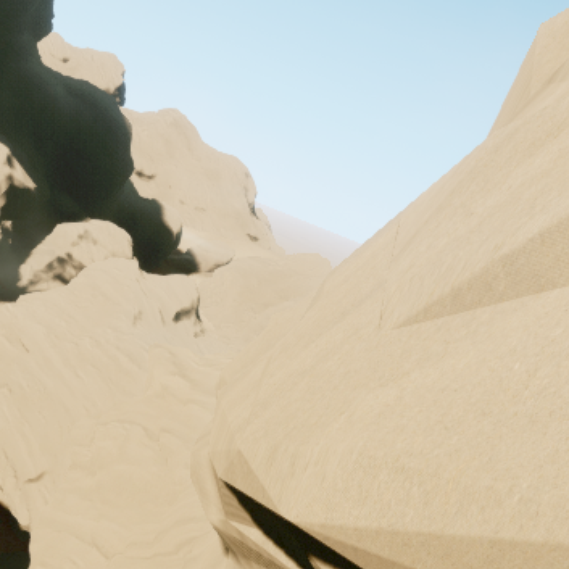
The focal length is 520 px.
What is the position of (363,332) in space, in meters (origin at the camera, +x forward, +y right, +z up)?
(3.61, 0.51, -0.36)

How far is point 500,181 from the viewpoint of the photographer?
3361 mm

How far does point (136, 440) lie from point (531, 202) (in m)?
17.6

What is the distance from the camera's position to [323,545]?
318cm

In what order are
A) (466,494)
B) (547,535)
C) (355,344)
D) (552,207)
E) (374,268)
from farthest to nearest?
(374,268), (355,344), (552,207), (466,494), (547,535)

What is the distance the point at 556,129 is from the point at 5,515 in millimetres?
41545

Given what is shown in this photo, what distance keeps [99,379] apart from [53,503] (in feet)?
76.3

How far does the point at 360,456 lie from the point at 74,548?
15.6 metres

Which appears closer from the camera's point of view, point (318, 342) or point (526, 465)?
point (526, 465)

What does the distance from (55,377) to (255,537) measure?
38.5 meters

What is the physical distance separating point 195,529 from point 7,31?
2850 inches

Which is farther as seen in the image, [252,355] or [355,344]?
[252,355]

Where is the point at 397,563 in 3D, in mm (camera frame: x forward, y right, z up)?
(2694, 607, -1522)

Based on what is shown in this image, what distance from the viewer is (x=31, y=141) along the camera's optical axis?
71.1 m

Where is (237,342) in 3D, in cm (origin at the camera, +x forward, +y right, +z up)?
(7623, -730, -903)

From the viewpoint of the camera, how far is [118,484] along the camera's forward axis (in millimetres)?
16766

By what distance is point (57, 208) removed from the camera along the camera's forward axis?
7307cm

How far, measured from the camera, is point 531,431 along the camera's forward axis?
2328mm

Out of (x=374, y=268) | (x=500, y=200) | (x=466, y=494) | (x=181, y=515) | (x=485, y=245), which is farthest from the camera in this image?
(x=181, y=515)

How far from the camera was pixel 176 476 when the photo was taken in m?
16.3

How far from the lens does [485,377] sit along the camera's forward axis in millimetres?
2606

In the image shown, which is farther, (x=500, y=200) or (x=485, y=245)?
(x=500, y=200)

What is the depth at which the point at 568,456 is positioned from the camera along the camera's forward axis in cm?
219
